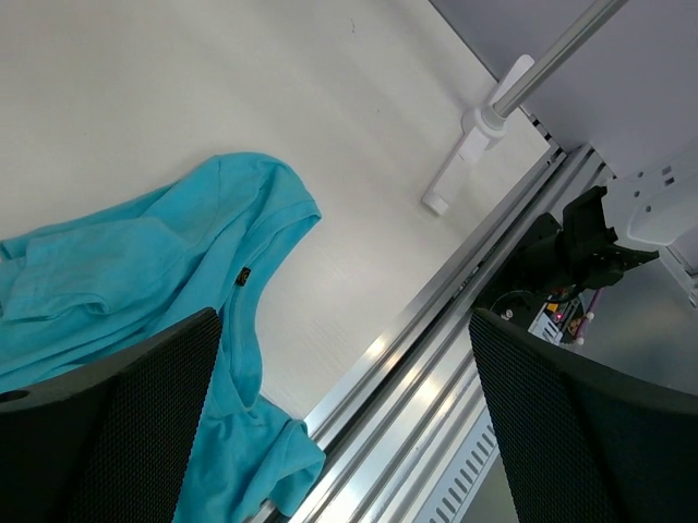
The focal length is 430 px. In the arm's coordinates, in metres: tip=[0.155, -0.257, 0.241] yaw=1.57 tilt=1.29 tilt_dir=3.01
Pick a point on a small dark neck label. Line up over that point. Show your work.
Small dark neck label: at (244, 277)
Spot straight below the gripper: (235, 383)
Offset right in the image ≈ 0.000 m
Offset up in the image ≈ 0.090 m
Image right, in the arm's axes = (cos(yaw), sin(yaw)) = (cos(1.57), sin(1.57)) = (0.001, 1.000)
Image up, in the arm's axes = (-sin(yaw), cos(yaw)) = (-1.000, 0.001)
Move = offset right × image right + offset up × image up = 0.000 × (0.001, 1.000) + 0.090 × (-1.000, 0.001) = (-0.090, 0.000) m
Goal = tip + move = (0.155, -0.257) + (-0.090, 0.000) = (0.065, -0.257) m
Length of the move = √((-0.090)² + 0.000²) = 0.090 m
Lined up already (within 0.02 m)? 0.090 ≥ 0.02, so no
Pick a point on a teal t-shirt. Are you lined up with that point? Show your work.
Teal t-shirt: at (120, 260)
Spot straight below the gripper: (235, 383)
Offset right in the image ≈ -0.090 m
Offset up in the image ≈ 0.069 m
Image right, in the arm's axes = (cos(yaw), sin(yaw)) = (cos(1.57), sin(1.57)) = (0.001, 1.000)
Image up, in the arm's axes = (-sin(yaw), cos(yaw)) = (-1.000, 0.001)
Move = offset right × image right + offset up × image up = -0.090 × (0.001, 1.000) + 0.069 × (-1.000, 0.001) = (-0.069, -0.090) m
Goal = tip + move = (0.155, -0.257) + (-0.069, -0.090) = (0.086, -0.347) m
Length of the move = √((-0.069)² + (-0.090)²) = 0.113 m
Lined up (within 0.02 m)? 0.113 ≥ 0.02, so no
